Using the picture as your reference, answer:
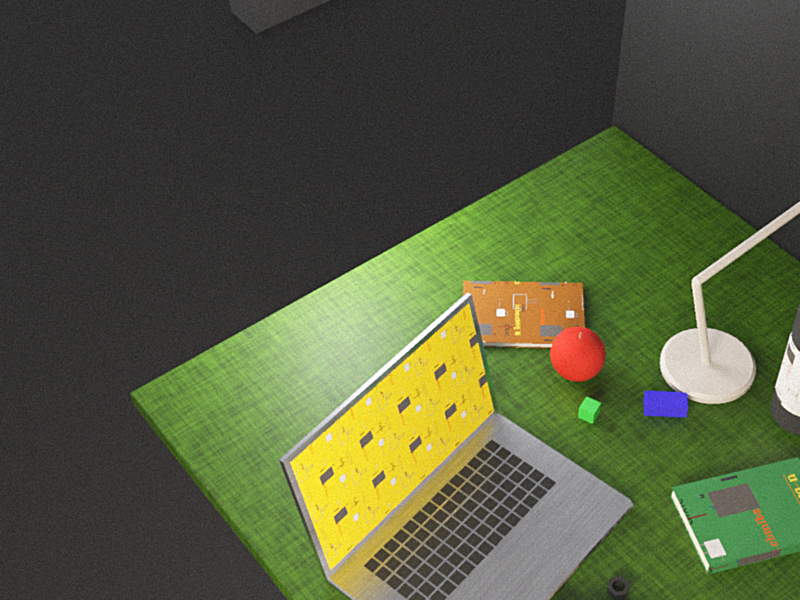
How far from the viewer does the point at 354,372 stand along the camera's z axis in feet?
6.407

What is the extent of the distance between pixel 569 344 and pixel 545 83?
2.011 m

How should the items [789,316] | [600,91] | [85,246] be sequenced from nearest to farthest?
1. [789,316]
2. [85,246]
3. [600,91]

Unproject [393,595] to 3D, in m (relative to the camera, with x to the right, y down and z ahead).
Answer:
(-0.008, 0.374, 1.690)

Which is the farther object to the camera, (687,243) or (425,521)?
(687,243)

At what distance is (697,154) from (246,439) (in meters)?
0.874

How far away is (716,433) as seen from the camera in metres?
1.862

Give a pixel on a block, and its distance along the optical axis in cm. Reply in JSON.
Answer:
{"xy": [665, 404], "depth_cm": 187.3}

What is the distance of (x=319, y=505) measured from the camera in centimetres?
165.2

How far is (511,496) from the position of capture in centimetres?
178.6

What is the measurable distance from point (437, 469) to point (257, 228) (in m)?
1.699

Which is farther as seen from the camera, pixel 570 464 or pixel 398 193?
pixel 398 193

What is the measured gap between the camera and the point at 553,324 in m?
1.992

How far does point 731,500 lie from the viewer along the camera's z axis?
1.763 meters

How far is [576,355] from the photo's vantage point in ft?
6.169

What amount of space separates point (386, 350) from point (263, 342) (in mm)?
185

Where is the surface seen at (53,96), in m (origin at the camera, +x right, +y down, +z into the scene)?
(-0.983, -0.577, 3.792)

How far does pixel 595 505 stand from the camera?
5.817 ft

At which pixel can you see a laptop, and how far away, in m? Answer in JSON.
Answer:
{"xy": [443, 484], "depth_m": 1.802}
